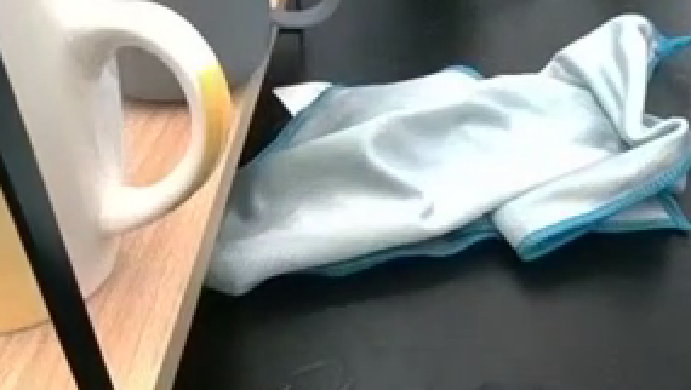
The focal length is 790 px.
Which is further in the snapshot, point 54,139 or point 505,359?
point 505,359

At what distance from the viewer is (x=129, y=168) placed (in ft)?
1.014

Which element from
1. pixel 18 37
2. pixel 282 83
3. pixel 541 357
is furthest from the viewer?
pixel 282 83

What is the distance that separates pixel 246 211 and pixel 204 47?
145 millimetres

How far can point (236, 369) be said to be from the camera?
28.0 centimetres

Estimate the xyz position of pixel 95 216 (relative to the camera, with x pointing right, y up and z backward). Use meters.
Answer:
(-0.066, -0.007, -0.223)

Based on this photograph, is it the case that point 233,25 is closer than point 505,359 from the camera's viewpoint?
No

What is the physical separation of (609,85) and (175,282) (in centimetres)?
26.3

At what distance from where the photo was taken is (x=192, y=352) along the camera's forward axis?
0.289m

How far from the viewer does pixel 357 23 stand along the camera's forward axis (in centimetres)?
55.3

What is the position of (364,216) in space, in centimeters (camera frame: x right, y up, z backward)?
(0.9, -0.9, -31.9)

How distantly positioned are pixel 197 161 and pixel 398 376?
0.109 m

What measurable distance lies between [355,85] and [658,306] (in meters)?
0.234

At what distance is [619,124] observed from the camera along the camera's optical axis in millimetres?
379

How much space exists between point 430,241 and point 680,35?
299 millimetres

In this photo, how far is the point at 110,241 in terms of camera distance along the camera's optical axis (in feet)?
0.780

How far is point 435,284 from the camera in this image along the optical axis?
312mm

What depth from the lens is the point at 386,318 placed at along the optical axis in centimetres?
29.7

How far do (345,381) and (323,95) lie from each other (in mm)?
209

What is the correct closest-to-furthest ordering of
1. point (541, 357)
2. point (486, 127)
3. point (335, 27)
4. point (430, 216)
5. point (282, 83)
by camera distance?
point (541, 357), point (430, 216), point (486, 127), point (282, 83), point (335, 27)

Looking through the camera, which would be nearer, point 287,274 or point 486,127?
point 287,274

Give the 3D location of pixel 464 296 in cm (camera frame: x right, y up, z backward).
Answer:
(4.7, -4.0, -30.5)

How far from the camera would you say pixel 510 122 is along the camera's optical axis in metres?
0.373
